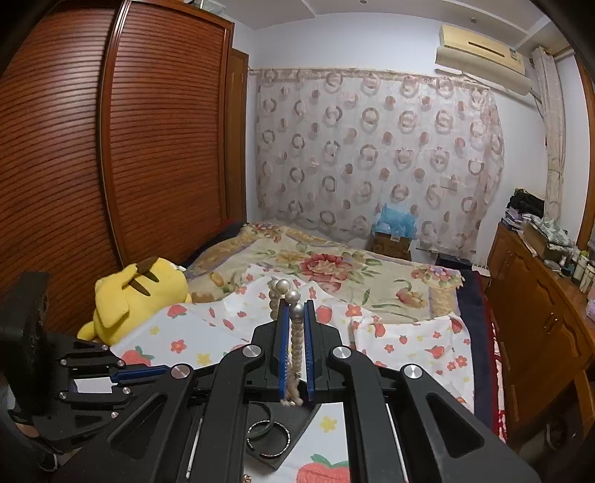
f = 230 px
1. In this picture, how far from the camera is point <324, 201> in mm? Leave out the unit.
2075
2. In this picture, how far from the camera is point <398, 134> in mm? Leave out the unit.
1570
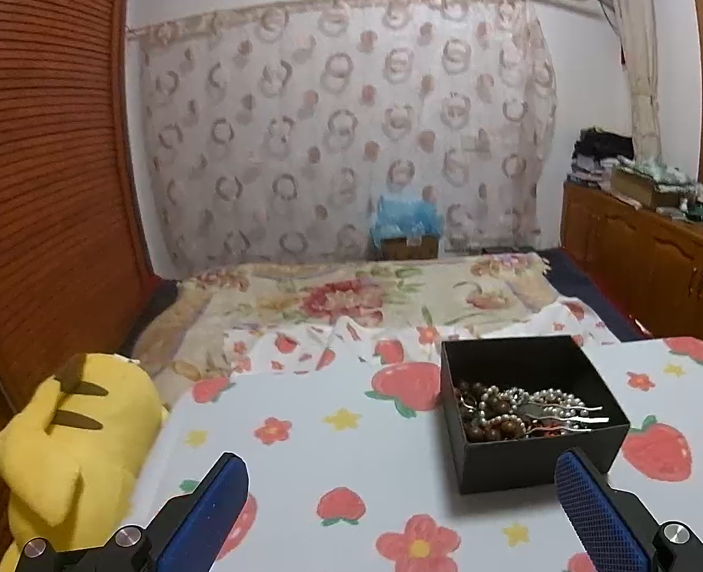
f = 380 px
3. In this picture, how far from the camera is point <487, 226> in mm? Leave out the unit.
2107
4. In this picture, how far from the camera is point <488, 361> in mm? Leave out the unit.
330
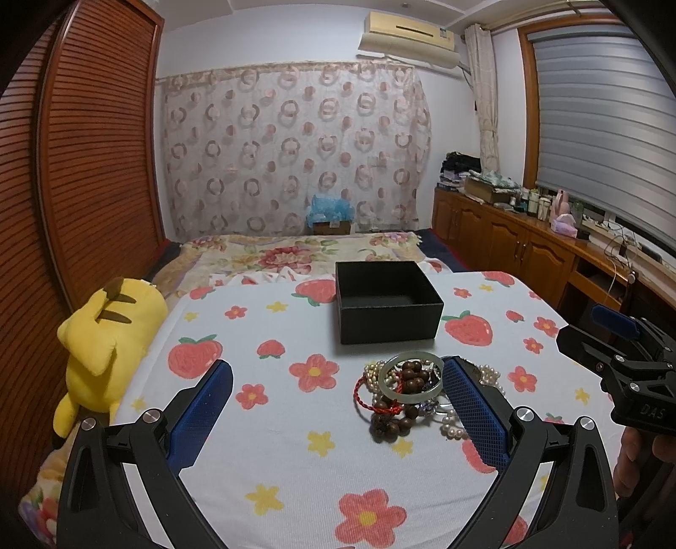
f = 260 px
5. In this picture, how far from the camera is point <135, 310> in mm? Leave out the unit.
506
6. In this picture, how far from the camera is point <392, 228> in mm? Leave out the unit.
2231
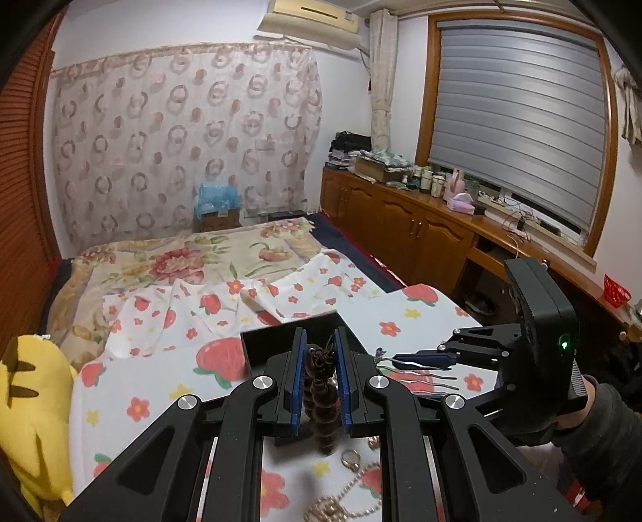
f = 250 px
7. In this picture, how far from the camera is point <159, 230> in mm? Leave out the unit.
1677
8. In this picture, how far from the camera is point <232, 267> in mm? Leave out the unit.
1019
